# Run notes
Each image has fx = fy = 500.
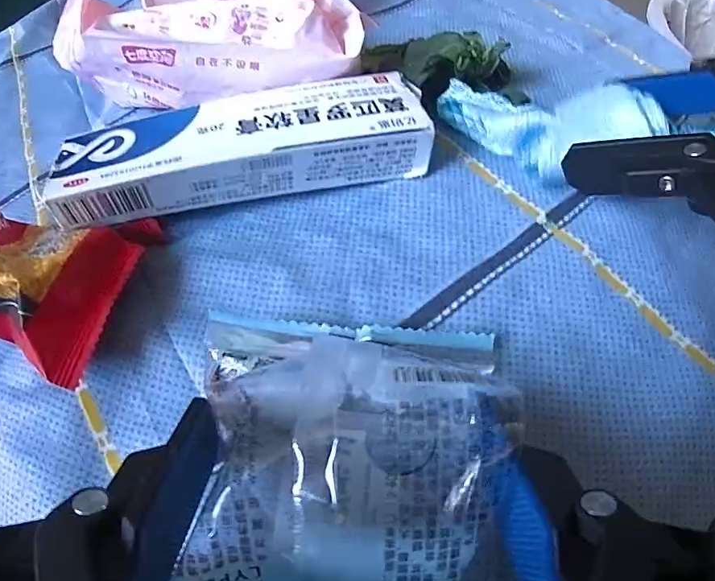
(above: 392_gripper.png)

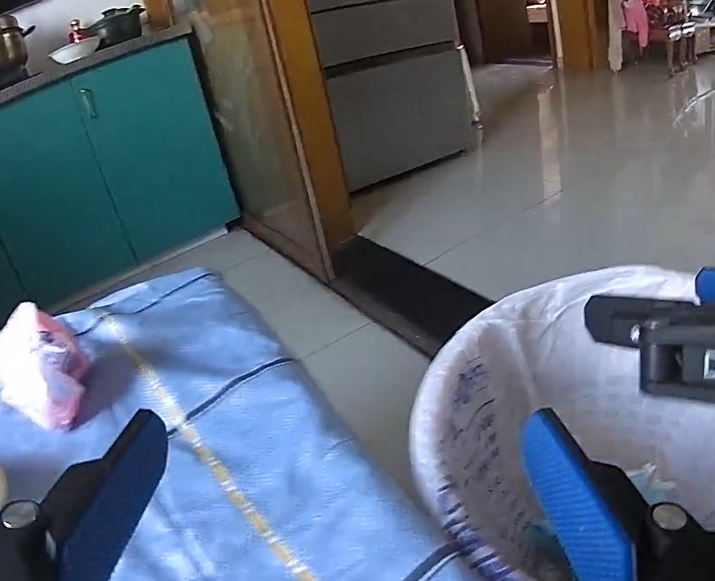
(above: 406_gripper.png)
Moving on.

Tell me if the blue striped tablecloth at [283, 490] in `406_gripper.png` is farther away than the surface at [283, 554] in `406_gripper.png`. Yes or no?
Yes

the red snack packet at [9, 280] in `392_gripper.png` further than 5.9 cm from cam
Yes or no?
Yes

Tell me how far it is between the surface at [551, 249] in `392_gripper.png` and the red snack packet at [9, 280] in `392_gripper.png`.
The straight-line distance between the surface at [551, 249] in `392_gripper.png` and the red snack packet at [9, 280] in `392_gripper.png` is 17.3 cm.

